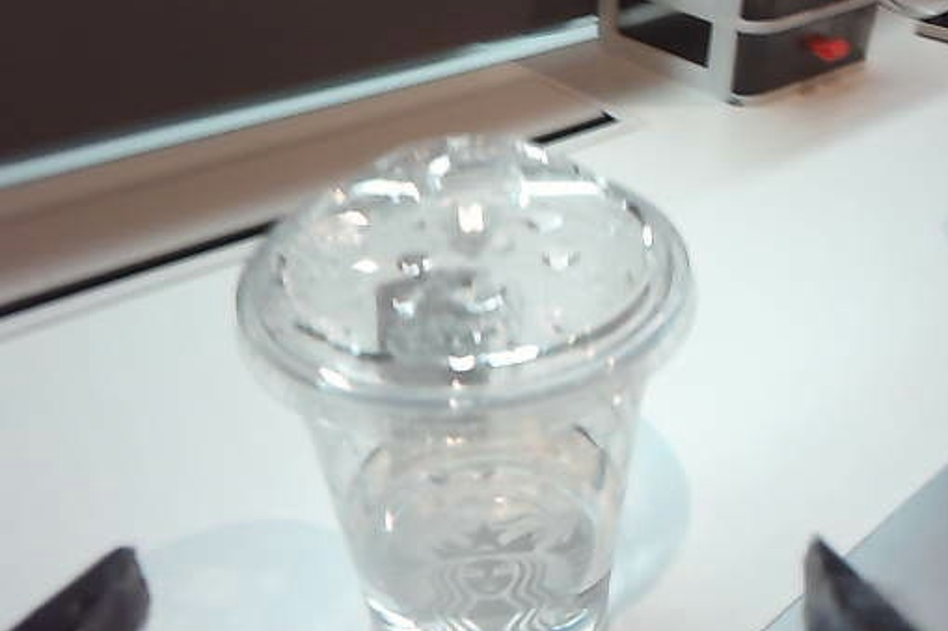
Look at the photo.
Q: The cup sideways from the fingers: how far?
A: 8 mm to the left.
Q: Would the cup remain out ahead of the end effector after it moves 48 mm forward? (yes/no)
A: Yes.
